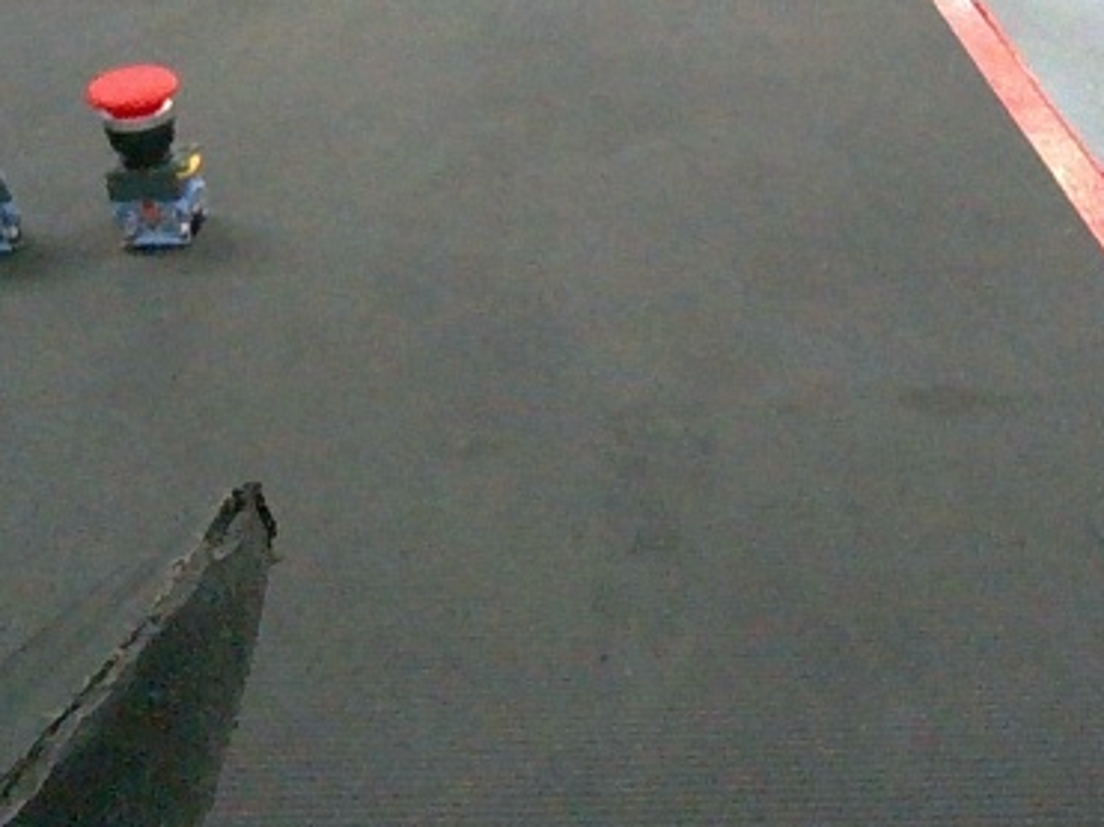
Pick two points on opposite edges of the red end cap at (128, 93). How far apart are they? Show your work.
Actual size ≈ 3.7 cm
Edge pixels: (87, 93), (174, 93)
Size in pixels = 174 − 87 = 87 px
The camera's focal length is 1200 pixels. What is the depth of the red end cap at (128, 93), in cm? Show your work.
Depth = focal length × actual size / size in pixels = 1200 × 3.7 / 87 = 51.0 cm
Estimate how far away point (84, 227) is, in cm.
56.8
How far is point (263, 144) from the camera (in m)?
0.652
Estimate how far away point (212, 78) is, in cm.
73.4
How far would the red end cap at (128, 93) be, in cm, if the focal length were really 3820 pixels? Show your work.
Depth = focal length × actual size / size in pixels = 3820 × 3.7 / 87 = 162.5 cm
